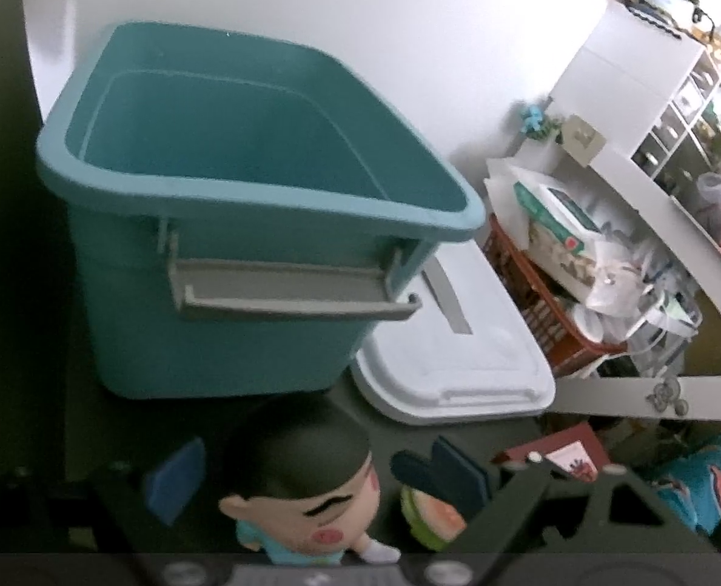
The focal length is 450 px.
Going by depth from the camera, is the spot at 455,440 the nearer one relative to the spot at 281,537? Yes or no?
No.
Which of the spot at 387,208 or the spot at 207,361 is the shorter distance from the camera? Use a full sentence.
Between the spot at 387,208 and the spot at 207,361, the one that comes first in depth is the spot at 387,208.
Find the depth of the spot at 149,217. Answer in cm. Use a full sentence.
The distance between the lens and the spot at 149,217 is 13.7 centimeters.
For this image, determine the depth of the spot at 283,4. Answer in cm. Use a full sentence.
The z-distance from the camera to the spot at 283,4 is 36.7 centimeters.
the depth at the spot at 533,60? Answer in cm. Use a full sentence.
Looking through the camera, the spot at 533,60 is about 49.0 centimeters away.
